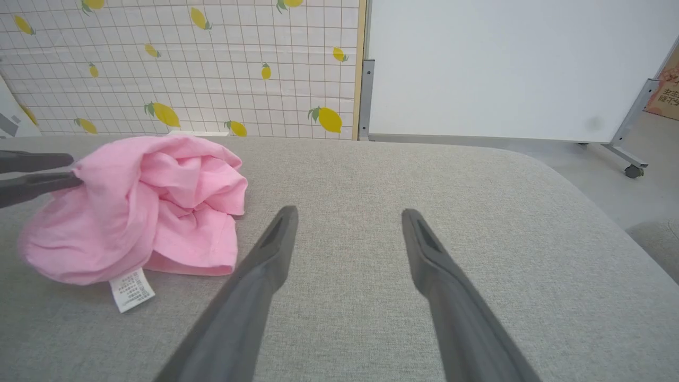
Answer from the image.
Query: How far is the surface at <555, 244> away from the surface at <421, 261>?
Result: About 27 cm
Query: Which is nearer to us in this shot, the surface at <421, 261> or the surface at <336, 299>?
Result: The surface at <421, 261>
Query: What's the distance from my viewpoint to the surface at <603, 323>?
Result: About 19 cm
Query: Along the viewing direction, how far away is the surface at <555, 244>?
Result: About 26 cm
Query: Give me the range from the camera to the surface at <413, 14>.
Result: About 89 cm
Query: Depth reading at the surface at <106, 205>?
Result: About 18 cm
